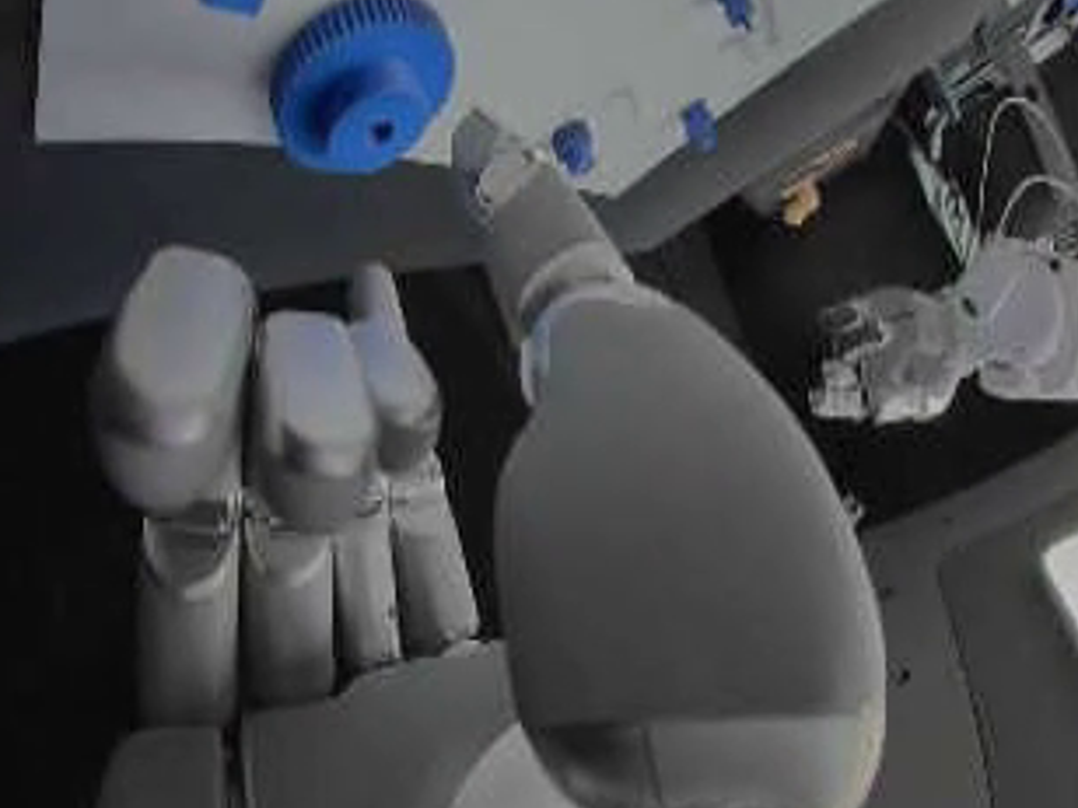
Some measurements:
[request] Width across the gear, please. Report lengths in centimetres. If it isn't there, say 'n/a'.
[reply] 5.7
